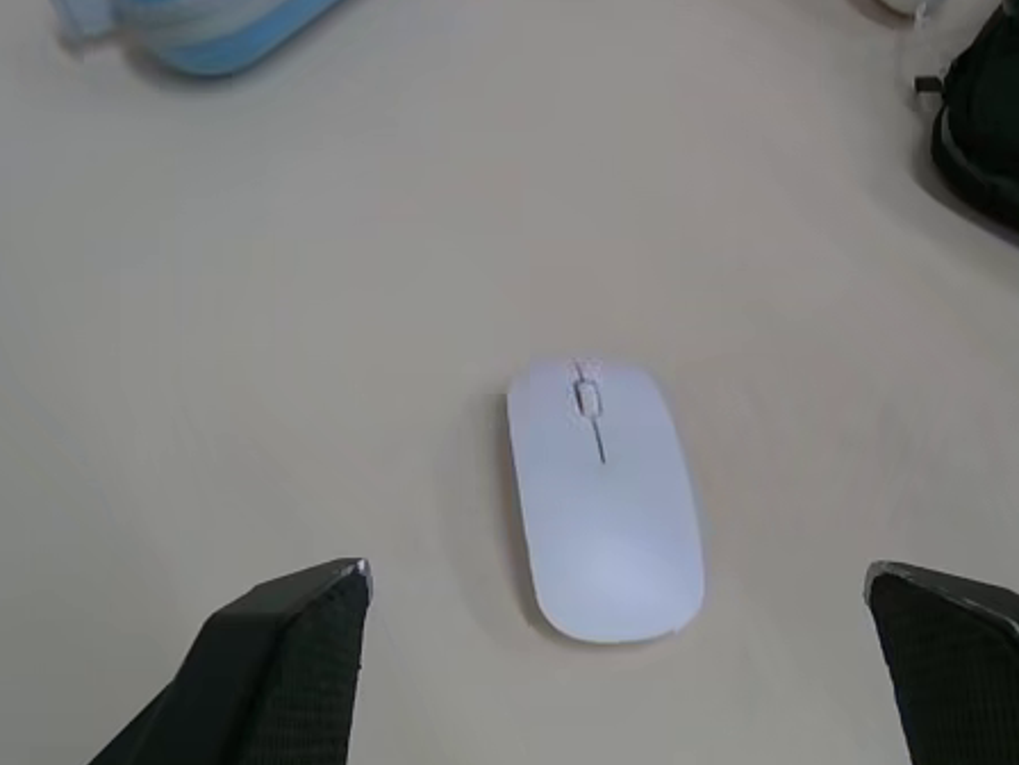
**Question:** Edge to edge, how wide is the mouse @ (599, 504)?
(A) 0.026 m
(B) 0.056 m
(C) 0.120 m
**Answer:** (B)

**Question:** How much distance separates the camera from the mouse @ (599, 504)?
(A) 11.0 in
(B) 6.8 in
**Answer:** (A)

